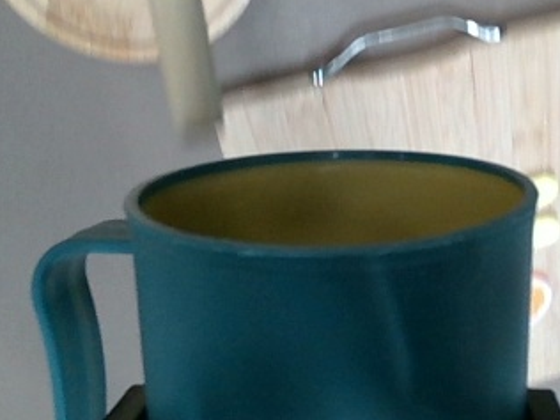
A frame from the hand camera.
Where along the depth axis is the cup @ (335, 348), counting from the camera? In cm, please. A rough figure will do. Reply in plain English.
The depth of the cup @ (335, 348) is 11 cm.
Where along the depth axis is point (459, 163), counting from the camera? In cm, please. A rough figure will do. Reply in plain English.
The depth of point (459, 163) is 16 cm.
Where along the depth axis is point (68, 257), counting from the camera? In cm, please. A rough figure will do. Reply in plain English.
The depth of point (68, 257) is 16 cm.
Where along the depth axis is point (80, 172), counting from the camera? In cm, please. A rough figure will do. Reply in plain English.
The depth of point (80, 172) is 43 cm.
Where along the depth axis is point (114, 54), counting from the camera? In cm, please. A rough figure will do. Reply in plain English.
The depth of point (114, 54) is 38 cm.
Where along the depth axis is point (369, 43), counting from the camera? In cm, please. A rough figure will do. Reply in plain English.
The depth of point (369, 43) is 39 cm.
